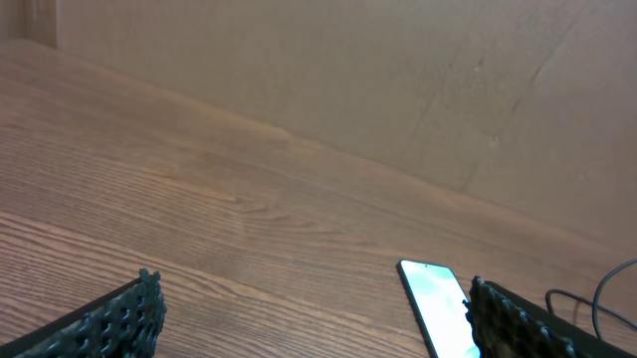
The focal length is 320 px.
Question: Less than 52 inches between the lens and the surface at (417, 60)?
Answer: Yes

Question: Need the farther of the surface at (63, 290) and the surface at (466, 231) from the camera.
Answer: The surface at (466, 231)

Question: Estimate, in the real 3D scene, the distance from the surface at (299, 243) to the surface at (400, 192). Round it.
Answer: 10 inches

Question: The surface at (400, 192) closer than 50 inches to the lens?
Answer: Yes

